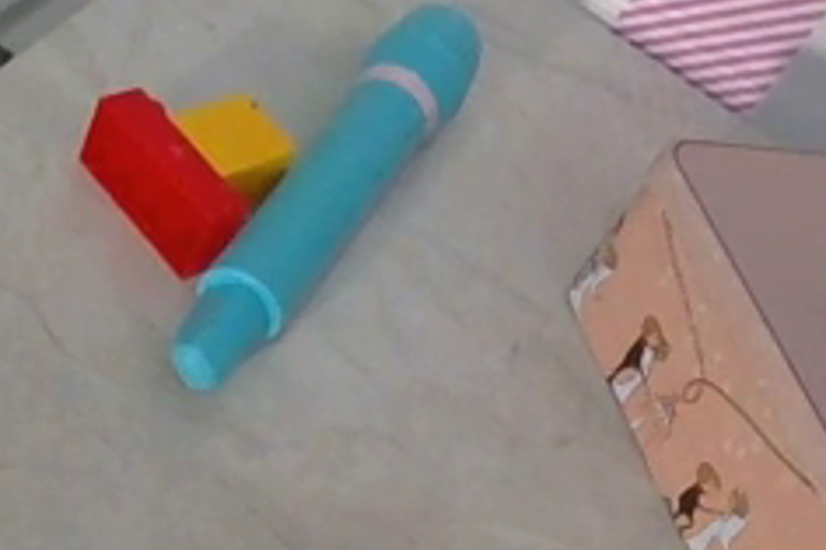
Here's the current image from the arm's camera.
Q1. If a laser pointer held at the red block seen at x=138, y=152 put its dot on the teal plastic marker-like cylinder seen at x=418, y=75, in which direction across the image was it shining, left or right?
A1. right

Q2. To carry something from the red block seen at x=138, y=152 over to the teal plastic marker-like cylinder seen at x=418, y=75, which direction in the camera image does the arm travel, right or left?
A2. right

